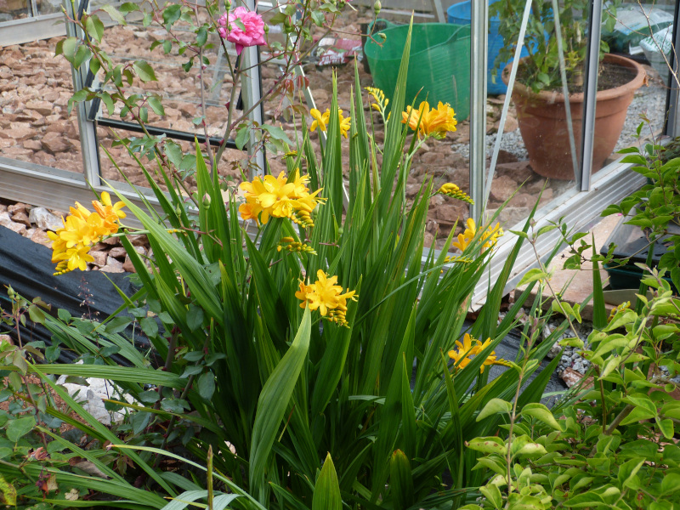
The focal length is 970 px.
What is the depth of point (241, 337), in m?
1.746
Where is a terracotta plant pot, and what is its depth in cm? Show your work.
Location: (553, 121)
Endpoints: (524, 144), (645, 77)
Size in the image = sqrt((645 - 524)^2 + (144 - 77)^2) = 138 px
Real size: about 43.9 cm
Depth = focal length * real size / size in the image = 970 * 43.9 / 138 = 308.6 cm
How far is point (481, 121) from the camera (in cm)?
274.6
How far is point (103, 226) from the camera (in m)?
1.655
